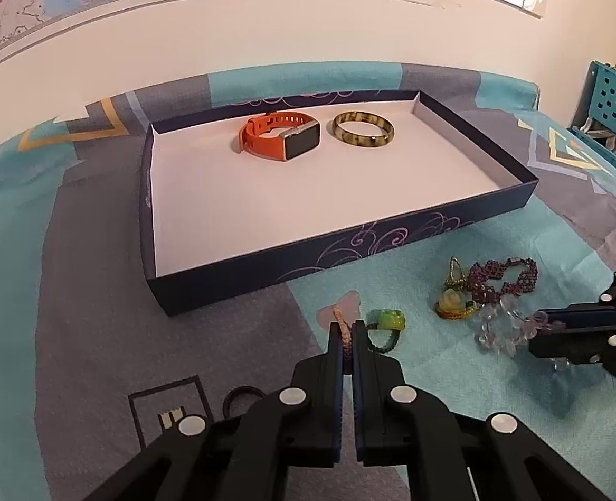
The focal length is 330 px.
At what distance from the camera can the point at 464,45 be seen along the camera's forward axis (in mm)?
396

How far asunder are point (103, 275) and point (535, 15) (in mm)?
738

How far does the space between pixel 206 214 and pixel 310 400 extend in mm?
166

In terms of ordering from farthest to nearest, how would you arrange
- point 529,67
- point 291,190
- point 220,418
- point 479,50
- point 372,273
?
point 529,67, point 479,50, point 291,190, point 372,273, point 220,418

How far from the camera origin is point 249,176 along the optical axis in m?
0.246

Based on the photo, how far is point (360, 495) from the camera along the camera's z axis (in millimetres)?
107

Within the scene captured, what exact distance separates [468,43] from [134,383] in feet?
1.912

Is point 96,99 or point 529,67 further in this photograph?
point 529,67

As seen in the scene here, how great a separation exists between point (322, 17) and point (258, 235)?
0.291 m

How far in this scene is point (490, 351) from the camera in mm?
153

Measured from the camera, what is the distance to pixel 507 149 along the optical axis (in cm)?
31.4

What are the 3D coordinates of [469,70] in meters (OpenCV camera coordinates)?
(0.259, -0.301, 0.427)

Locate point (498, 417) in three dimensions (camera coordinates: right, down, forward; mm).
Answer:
(46, 42, 63)

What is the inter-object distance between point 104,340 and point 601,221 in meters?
0.437

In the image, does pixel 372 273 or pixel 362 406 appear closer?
pixel 362 406

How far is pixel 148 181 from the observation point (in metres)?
0.206

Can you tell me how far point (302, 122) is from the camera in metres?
0.294

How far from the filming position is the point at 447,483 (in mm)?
47

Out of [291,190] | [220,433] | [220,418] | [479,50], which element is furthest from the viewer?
[479,50]

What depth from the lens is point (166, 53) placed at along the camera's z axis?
28.0 cm

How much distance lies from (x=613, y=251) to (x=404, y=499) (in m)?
0.290

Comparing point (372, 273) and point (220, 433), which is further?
point (372, 273)

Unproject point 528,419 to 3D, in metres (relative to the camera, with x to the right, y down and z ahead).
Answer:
(0.112, 0.090, 0.123)
